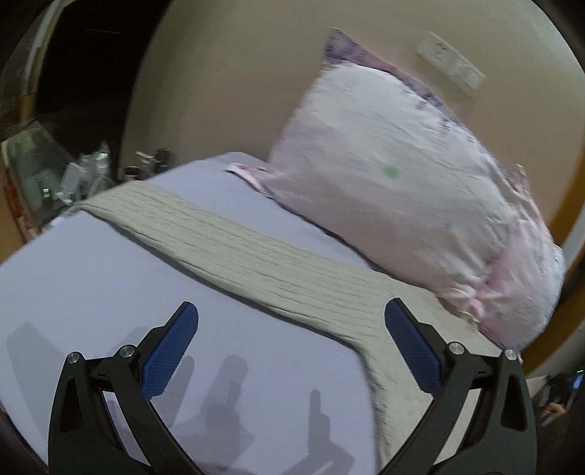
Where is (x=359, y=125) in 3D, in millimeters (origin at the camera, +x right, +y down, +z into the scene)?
(99, -168, 291)

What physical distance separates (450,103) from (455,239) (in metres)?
0.316

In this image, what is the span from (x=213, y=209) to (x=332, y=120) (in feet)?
0.700

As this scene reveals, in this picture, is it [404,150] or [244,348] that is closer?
[244,348]

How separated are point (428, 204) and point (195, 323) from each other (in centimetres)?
33.5

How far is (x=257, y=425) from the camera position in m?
0.110

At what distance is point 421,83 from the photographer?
0.311 m

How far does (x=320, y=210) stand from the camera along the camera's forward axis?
0.328 m

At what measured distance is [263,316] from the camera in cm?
18.5

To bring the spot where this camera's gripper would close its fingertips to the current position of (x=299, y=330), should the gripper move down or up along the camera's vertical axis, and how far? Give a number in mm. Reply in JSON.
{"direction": "down", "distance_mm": 45}

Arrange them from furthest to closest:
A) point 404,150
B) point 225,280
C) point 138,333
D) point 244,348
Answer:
point 404,150
point 225,280
point 244,348
point 138,333

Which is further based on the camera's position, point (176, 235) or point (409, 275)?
point (409, 275)

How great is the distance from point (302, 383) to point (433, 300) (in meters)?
0.318

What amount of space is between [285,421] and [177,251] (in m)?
0.161

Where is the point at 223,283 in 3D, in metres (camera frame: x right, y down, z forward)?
(-0.057, 0.036, 0.185)

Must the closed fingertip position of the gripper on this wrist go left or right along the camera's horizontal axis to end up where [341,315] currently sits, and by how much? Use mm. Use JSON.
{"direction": "right", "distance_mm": 52}

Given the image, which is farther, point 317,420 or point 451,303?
point 451,303

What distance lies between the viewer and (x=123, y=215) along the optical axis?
0.175 meters

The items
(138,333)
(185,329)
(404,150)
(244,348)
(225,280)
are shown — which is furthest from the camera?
(404,150)

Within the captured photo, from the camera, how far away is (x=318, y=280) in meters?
0.249

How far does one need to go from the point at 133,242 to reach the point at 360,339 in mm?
237

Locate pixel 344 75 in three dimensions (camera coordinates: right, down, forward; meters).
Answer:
(0.089, -0.281, 0.303)

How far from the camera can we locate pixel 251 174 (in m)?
0.359

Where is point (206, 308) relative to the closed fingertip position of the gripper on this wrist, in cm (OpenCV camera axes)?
(-6.7, 1.9, 3.3)

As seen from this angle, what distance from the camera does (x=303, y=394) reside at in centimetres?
14.3

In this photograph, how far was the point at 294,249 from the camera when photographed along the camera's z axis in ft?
0.899

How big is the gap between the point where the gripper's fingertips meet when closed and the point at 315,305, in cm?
9.5
